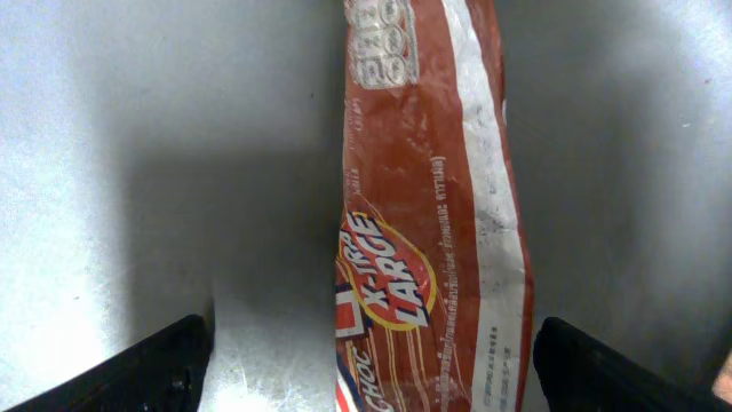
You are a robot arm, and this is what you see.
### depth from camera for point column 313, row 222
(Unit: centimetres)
9.8 cm

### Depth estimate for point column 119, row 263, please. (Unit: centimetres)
9.3 cm

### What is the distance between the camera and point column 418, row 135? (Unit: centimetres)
7.2 cm

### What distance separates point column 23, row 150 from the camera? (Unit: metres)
0.087 m

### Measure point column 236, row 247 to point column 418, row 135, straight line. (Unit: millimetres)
56 mm

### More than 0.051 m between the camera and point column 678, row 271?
yes

